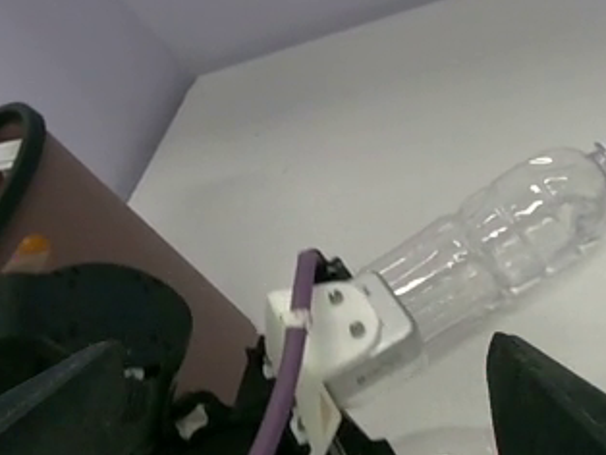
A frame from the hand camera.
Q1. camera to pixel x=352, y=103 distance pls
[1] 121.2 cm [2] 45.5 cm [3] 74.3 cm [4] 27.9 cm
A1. 3

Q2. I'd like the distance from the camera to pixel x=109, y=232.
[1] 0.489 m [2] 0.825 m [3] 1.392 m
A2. 1

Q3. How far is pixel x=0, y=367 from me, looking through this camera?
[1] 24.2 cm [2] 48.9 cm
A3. 1

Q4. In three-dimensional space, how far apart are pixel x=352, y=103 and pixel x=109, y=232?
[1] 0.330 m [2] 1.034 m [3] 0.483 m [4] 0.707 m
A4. 1

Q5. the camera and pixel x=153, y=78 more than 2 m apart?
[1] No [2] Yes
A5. 1

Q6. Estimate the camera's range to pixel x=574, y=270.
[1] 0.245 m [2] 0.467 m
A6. 2

